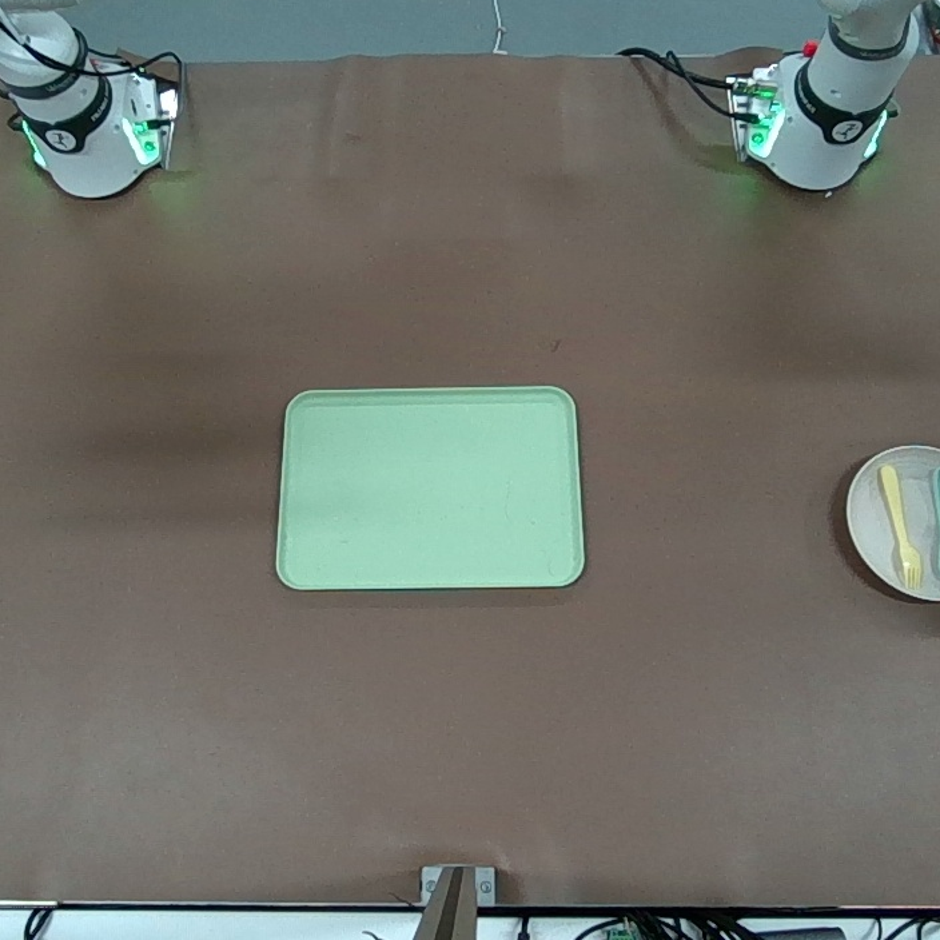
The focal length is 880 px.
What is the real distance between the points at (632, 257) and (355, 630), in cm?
65.1
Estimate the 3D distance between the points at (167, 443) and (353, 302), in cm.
32.0
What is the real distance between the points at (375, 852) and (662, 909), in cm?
32.0
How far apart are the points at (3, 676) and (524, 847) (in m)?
0.65
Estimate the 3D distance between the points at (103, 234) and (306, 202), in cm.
29.9
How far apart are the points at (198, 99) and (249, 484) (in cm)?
64.8
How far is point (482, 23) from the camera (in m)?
2.50
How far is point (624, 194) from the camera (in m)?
1.30
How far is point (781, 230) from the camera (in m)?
1.26
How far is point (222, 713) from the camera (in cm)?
104.2
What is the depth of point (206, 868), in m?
0.98
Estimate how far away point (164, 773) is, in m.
1.02
